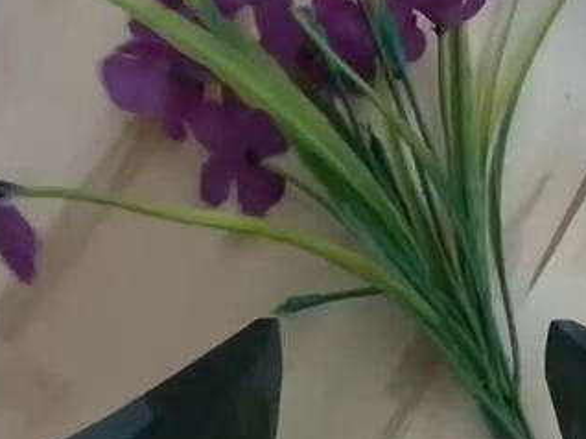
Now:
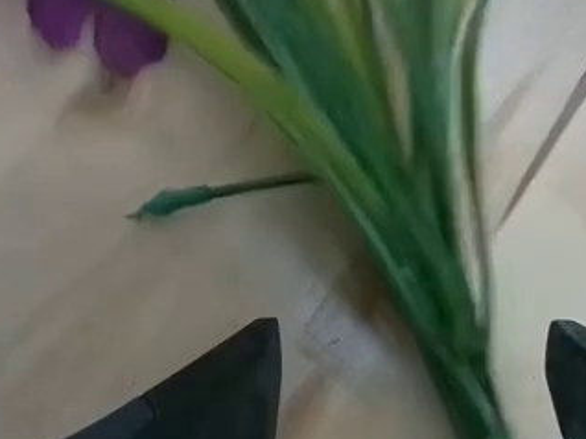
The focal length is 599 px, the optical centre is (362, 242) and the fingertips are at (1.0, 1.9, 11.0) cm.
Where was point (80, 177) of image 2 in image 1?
[233, 285]
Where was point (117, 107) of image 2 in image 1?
[254, 240]
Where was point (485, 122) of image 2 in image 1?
[508, 222]
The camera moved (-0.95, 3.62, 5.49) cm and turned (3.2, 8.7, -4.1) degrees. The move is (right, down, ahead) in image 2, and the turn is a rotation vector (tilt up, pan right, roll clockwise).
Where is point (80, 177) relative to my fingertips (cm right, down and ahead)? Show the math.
Same point in image 1: (233, 285)
Lens distortion: small
With the camera's turn undone = (233, 285) rotated by (-3.2, -8.7, 4.1) degrees = (129, 308)
Shift in y = 308 - 177 = 131 px
Pixels from centre = 308 - 242 = 66 px
Depth = (focal length * move down - pixels from centre * move ahead) / shift = (599 * 3.62 - 66 * 5.49) / 131 = (2168.38 - 362.34) / 131 = 1806.04 / 131 = 13.8 cm
Right of the camera = (x - centre x) * depth / focal length = (80 - 362) * 13.8 / 599 = -6.5 cm
Down from the camera = (y - centre y) * depth / focal length = (177 - 242) * 13.8 / 599 = -1.5 cm
From the fingertips = (right, down, depth) - fingertips = (-6.5, -1.5, 13.8) - (1.0, 1.9, 11.0) = (-7.5, -3.4, 2.8) cm
Would closing now pinch that exact spot? no
